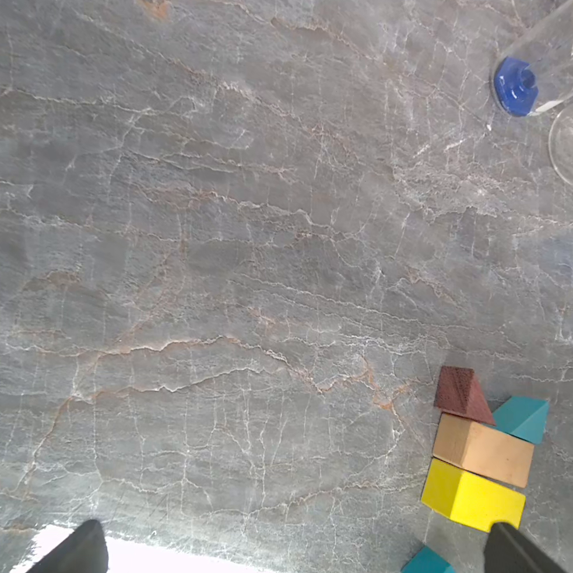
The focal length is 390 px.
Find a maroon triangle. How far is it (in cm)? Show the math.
Position in the image: (461, 399)
Endpoints: (462, 416), (474, 373)
Apparent span = √((474 − 462)² + (416 − 373)²) = 45 px
True span ≈ 2.7 cm
Distance from the camera = focal length × true span ÷ apparent span = 390 × 2.7 ÷ 45 = 23.4 cm
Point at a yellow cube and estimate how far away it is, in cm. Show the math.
Position in the image: (469, 498)
Endpoints: (426, 481), (520, 520)
Apparent span = √((520 − 426)² + (520 − 481)²) = 102 px
True span ≈ 6.5 cm
Distance from the camera = focal length × true span ÷ apparent span = 390 × 6.5 ÷ 102 = 24.9 cm
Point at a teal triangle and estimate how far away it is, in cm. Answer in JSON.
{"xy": [520, 416], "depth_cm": 27.5}
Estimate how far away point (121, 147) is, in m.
0.205
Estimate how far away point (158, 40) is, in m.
0.212
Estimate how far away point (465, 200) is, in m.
0.289
